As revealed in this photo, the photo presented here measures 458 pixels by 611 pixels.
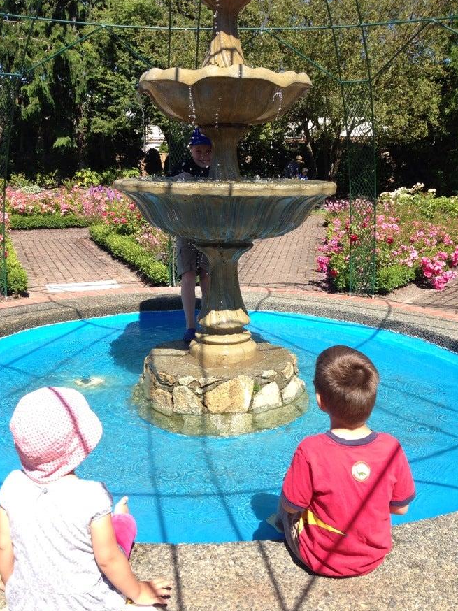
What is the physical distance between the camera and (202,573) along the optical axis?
7.46 feet

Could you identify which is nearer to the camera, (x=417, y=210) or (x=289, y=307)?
(x=289, y=307)

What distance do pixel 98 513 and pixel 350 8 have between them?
69.9 ft

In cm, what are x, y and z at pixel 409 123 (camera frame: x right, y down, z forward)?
(624, -631, 2158)

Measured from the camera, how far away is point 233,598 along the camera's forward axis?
2.15 metres

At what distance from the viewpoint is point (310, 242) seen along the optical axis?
44.9 ft

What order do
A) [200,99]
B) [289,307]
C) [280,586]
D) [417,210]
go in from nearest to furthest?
[280,586] → [200,99] → [289,307] → [417,210]

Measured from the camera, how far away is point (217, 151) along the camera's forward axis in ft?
15.4

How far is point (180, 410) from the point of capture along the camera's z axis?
4.47m

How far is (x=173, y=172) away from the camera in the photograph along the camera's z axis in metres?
7.39

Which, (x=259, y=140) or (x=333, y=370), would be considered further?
(x=259, y=140)

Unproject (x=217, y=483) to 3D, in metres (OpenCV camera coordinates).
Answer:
(-0.06, 1.01, 3.53)

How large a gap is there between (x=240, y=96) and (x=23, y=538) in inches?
122

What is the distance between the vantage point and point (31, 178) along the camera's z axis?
25558mm

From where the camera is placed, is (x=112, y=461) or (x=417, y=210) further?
(x=417, y=210)

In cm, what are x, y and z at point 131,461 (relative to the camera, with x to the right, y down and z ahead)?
(-59, 94, 376)

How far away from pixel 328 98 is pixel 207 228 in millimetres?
17570

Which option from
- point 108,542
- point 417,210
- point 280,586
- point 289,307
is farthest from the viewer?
point 417,210

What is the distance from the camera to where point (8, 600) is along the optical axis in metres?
1.98

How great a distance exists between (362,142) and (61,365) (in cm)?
486

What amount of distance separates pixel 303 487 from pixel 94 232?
11870 mm

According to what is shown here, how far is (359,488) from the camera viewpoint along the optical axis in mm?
2110

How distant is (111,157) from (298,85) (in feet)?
78.4
